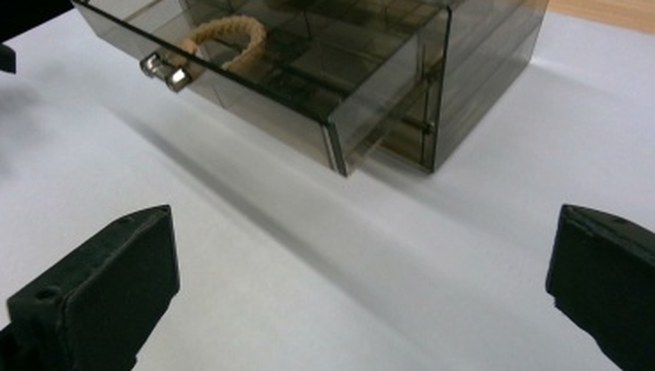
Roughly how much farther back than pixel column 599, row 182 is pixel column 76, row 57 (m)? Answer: Estimated 0.189 m.
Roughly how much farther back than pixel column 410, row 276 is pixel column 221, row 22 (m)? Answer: Estimated 0.033 m.
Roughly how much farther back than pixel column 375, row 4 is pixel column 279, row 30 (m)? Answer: Estimated 0.034 m.
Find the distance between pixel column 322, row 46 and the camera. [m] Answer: About 0.208 m from the camera.
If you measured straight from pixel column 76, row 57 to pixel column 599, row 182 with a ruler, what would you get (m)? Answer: Straight line: 0.477 m.
